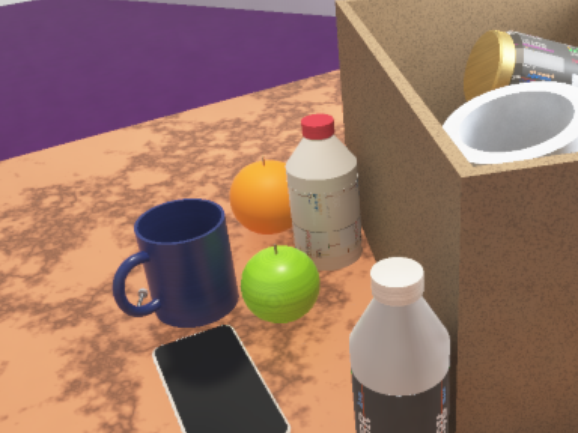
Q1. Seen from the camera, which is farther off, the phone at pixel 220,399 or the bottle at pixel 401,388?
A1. The phone.

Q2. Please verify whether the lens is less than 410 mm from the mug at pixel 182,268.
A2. No.

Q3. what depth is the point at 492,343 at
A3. About 440 mm.

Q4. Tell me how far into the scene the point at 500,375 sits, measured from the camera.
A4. About 455 mm.

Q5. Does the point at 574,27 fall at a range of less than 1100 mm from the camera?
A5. Yes.

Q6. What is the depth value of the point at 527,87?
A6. About 497 mm.

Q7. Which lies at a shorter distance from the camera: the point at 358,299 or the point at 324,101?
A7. The point at 358,299.

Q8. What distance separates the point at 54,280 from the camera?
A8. About 742 mm.

